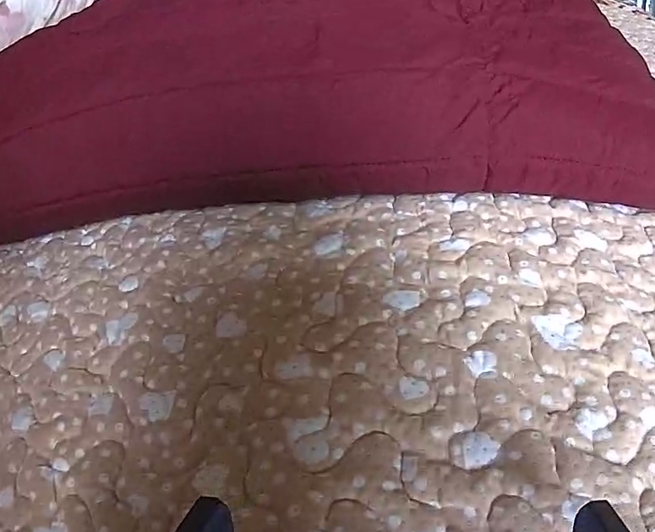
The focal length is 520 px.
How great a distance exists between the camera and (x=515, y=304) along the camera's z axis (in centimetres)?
18.4

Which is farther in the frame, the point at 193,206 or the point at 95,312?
the point at 193,206

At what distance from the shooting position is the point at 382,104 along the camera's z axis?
208mm

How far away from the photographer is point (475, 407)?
0.155 m

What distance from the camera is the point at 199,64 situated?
0.734 feet

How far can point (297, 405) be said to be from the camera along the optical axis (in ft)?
0.537

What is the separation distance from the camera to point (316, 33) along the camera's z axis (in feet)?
0.749

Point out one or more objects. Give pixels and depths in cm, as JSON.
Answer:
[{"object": "bed", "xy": [496, 374], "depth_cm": 16.3}, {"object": "maroon quilted garment", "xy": [286, 78], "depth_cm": 21.3}]

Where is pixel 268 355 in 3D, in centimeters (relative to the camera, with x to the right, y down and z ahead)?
(-2.1, 3.1, 18.1)

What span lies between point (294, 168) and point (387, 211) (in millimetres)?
48

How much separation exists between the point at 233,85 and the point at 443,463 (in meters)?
0.172

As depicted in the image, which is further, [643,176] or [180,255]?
[180,255]

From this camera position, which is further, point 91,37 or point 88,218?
point 91,37

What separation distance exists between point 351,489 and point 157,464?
64 mm

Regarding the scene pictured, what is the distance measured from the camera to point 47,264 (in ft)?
0.854

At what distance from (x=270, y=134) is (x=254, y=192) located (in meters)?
0.032

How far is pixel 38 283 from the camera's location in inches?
9.70

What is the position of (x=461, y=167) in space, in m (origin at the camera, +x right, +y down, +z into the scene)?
(0.055, -0.043, 0.213)
